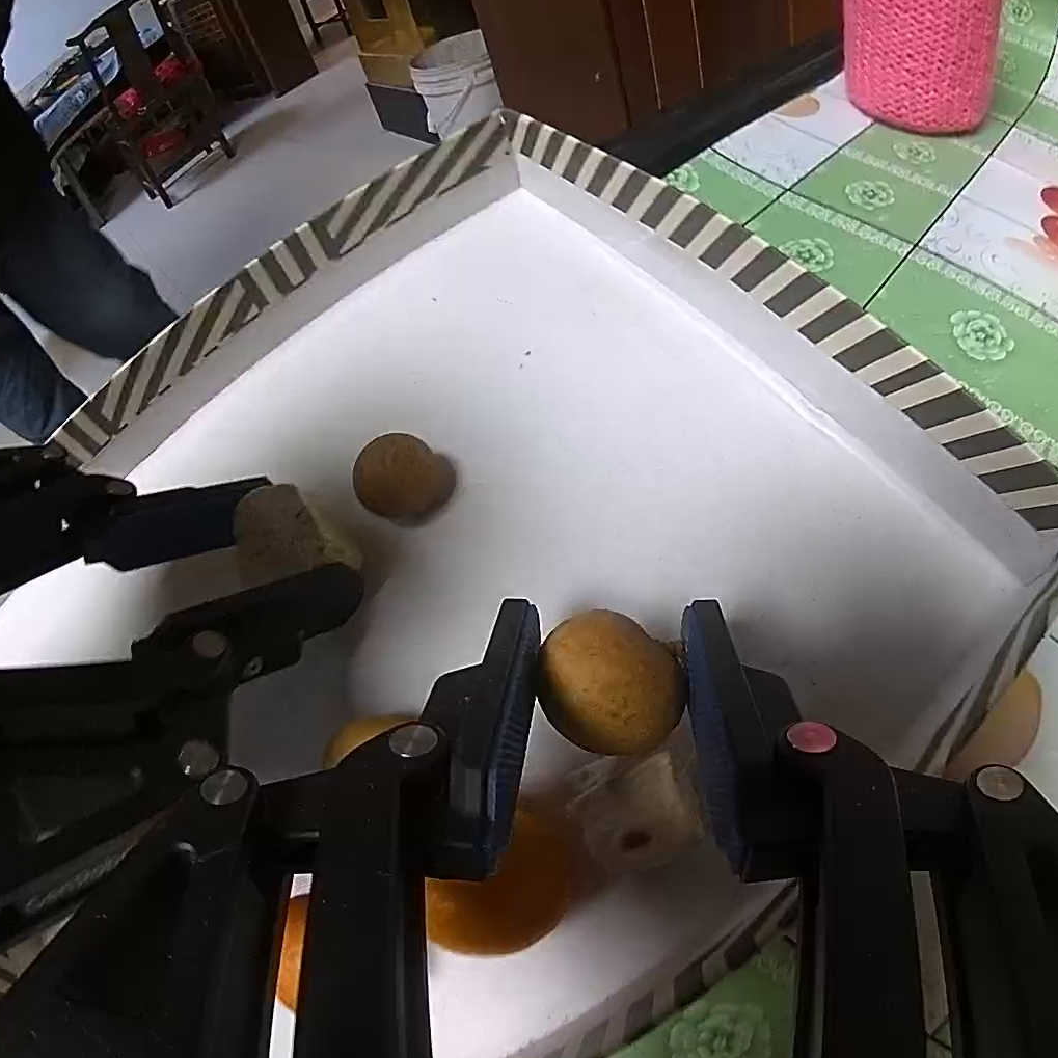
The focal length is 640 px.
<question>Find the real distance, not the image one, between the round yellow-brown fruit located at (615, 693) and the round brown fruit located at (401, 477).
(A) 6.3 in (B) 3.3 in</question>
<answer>B</answer>
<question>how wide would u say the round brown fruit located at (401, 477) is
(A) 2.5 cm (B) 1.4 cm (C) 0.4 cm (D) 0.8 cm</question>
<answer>A</answer>
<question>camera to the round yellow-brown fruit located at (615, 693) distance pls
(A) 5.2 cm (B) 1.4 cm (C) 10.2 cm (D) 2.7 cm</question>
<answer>C</answer>
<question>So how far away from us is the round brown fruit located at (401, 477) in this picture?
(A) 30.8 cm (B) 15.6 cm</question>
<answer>B</answer>
